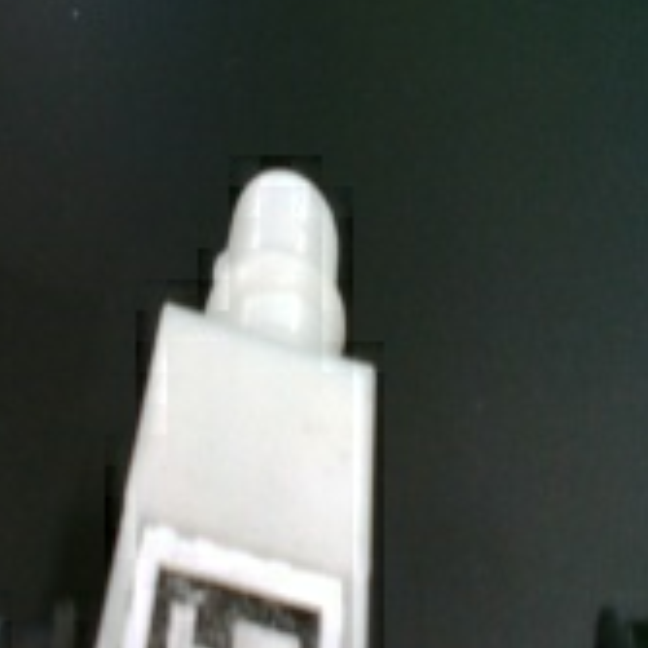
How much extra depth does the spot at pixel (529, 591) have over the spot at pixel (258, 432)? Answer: 3.3 centimeters
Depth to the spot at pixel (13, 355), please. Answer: 11.1 centimeters
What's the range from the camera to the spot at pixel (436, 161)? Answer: 14.7 centimeters
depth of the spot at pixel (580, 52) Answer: 17.1 centimeters
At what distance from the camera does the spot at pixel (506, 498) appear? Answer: 11.6 centimeters
